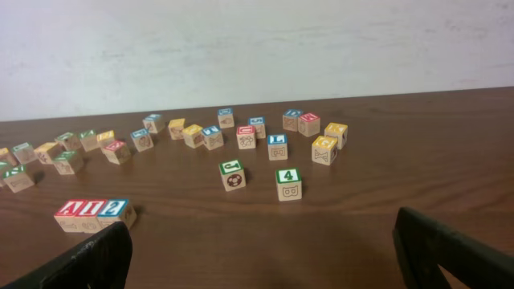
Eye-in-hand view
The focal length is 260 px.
<question>Horizontally in the photo, is the path from the cube seen at (325, 143) to the green block seen at (229, 167) to the right or to the left?</question>
<answer>Left.</answer>
<question>Is the cube seen at (325, 143) too wide to go between the gripper's fingers at their full opening of 9 centimeters?</question>
<answer>No.</answer>
